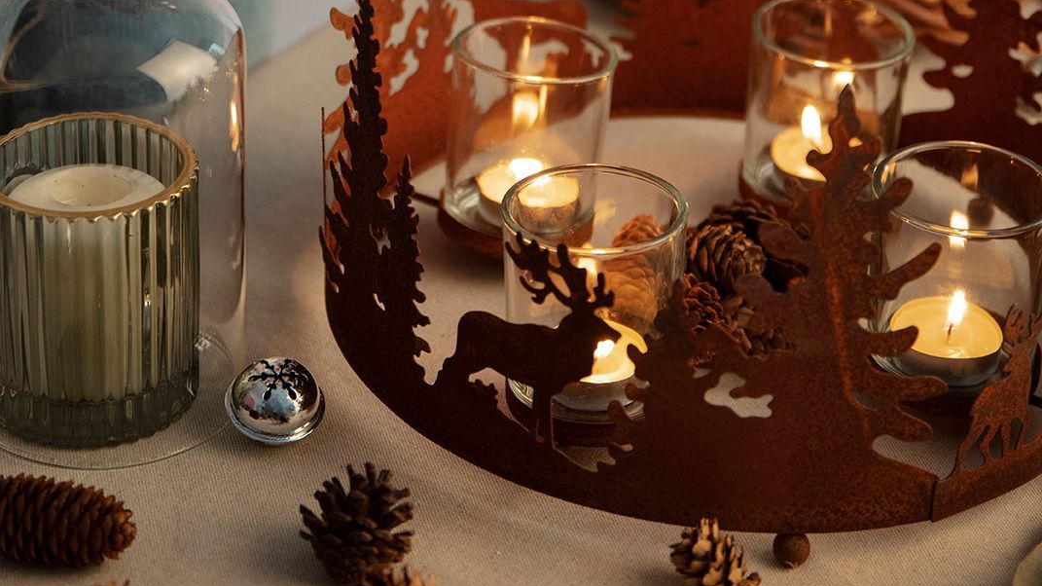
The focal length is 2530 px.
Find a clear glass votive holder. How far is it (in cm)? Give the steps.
Location: (591, 285)
Edge pixels: (566, 425), (611, 167)
Apparent size = √((611 − 566)² + (425 − 167)²) = 262 px
True size ≈ 9.5 cm
Depth = focal length × true size / apparent size = 2530 × 9.5 / 262 = 91.7 cm
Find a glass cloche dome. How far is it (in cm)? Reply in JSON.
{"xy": [97, 198], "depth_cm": 91.7}
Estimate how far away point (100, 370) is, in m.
0.919
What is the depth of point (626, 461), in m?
0.878
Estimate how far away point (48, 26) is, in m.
0.982
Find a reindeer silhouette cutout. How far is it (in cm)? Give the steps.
Location: (536, 340)
Edge pixels: (503, 379), (583, 269)
Apparent size = √((583 − 503)² + (379 − 269)²) = 136 px
True size ≈ 4.7 cm
Depth = focal length × true size / apparent size = 2530 × 4.7 / 136 = 87.4 cm
